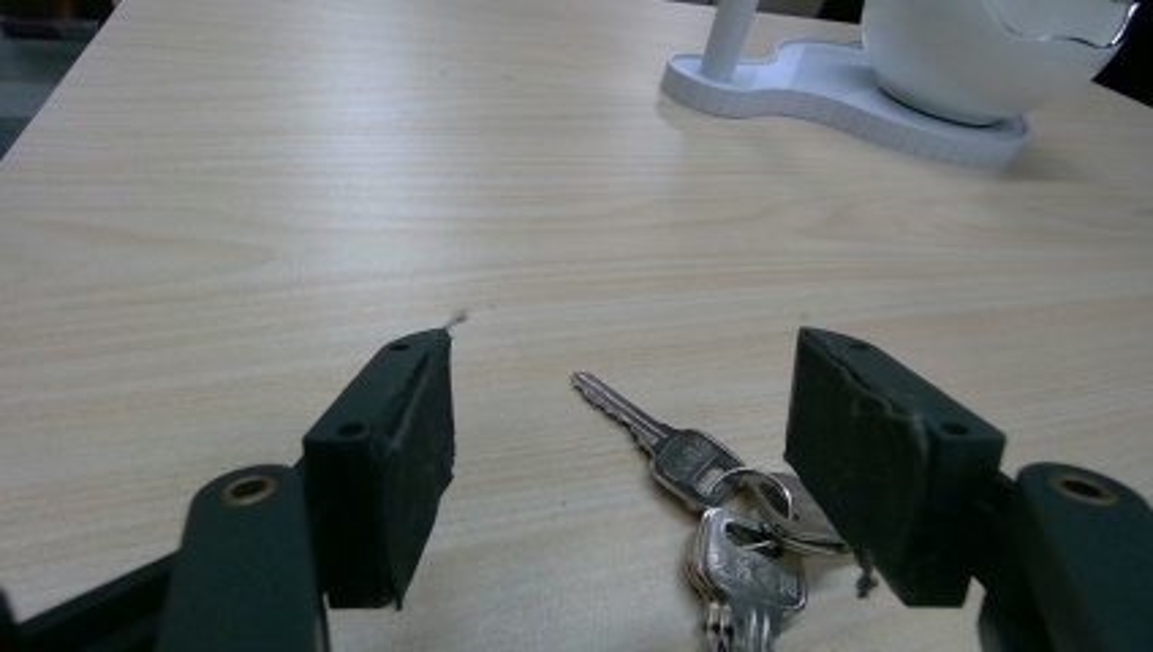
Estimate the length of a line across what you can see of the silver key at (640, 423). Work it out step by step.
True size ≈ 5.1 cm
Edge pixels: (577, 372), (728, 493)
Apparent size = √((728 - 577)² + (493 - 372)²) = 193 px
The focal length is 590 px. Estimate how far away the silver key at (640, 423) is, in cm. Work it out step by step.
Distance from the camera = focal length × true size / apparent size = 590 × 5.1 / 193 = 15.6 cm
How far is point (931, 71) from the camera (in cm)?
33.0
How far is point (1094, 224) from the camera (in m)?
0.341
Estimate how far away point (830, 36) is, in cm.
55.8
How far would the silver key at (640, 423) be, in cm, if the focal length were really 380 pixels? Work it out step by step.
Distance from the camera = focal length × true size / apparent size = 380 × 5.1 / 193 = 10.0 cm
